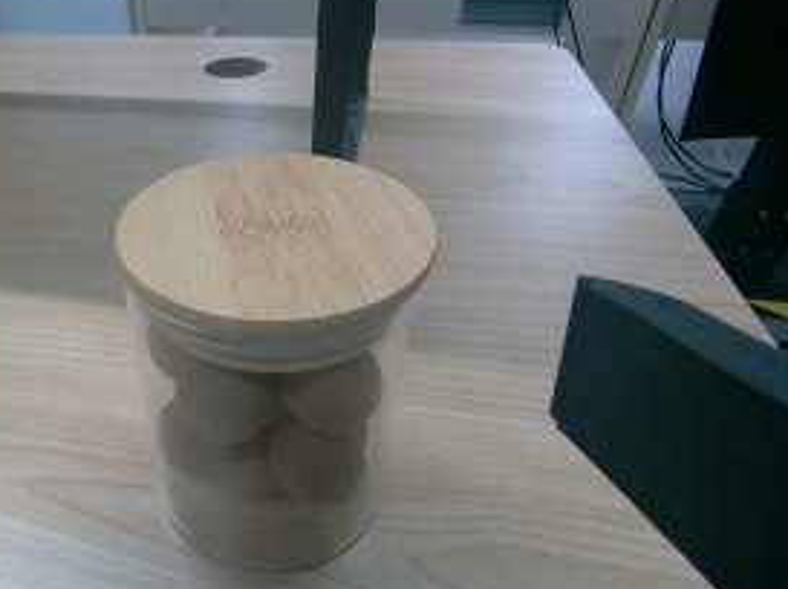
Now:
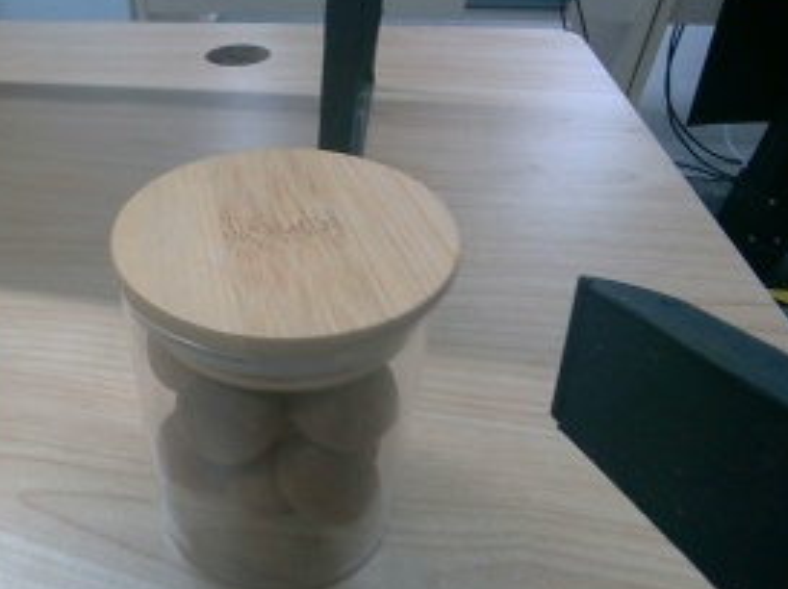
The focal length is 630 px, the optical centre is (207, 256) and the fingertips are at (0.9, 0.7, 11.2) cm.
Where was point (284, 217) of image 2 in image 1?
[276, 215]
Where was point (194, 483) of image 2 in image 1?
[191, 466]
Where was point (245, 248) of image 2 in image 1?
[239, 242]
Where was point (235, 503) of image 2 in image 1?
[230, 489]
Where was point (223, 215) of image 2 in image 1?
[219, 212]
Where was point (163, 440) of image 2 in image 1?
[162, 426]
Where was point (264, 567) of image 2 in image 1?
[257, 548]
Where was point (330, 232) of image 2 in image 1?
[318, 228]
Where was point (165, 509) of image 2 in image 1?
[164, 495]
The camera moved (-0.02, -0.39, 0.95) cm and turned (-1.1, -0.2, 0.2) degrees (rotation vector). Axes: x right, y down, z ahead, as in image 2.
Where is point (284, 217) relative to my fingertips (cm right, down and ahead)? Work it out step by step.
Match in image 1: (276, 215)
Lens distortion: small, but the parallax is too slight for a reliable depth
Depth ≈ 12.9 cm
Right of the camera = (x − centre x) × depth / focal length = (284 − 207) × 12.9 / 630 = 1.6 cm
Down from the camera = (y − centre y) × depth / focal length = (217 − 256) × 12.9 / 630 = -0.8 cm
From the fingertips = (right, down, depth) − fingertips = (1.6, -0.8, 12.9) − (0.9, 0.7, 11.2) = (0.7, -1.5, 1.7) cm
Between the fingers? no
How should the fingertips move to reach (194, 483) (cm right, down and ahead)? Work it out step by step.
Match in image 1: (191, 466)
Lens distortion: small
Without the rotation = (191, 466) rotated by (1.1, 0.2, -0.2) degrees = (194, 453)
Shift in y = 453 − 483 = -30 px
Pixels from centre = 453 − 256 = 197 px
Depth = (focal length × move down − pixels from centre × move ahead) / shift = (630 × (-0.39) − 197 × 0.95) / (-30) = (-245.7 − 187.15) / (-30) = -432.85 / (-30) = 14.4 cm
Right of the camera = (x − centre x) × depth / focal length = (194 − 207) × 14.4 / 630 = -0.3 cm
Down from the camera = (y − centre y) × depth / focal length = (483 − 256) × 14.4 / 630 = 5.2 cm
From the fingertips = (right, down, depth) − fingertips = (-0.3, 5.2, 14.4) − (0.9, 0.7, 11.2) = (-1.2, 4.5, 3.2) cm
Between the fingers? no
